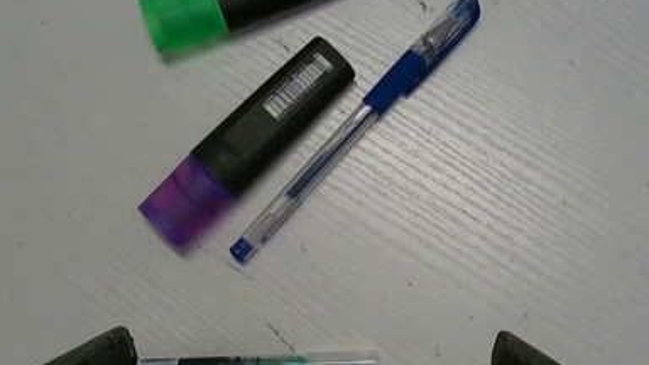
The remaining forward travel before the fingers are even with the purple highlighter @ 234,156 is 12.5 cm.
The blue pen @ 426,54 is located 17.0 cm from the end effector's fingertips.
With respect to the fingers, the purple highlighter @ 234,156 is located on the left.
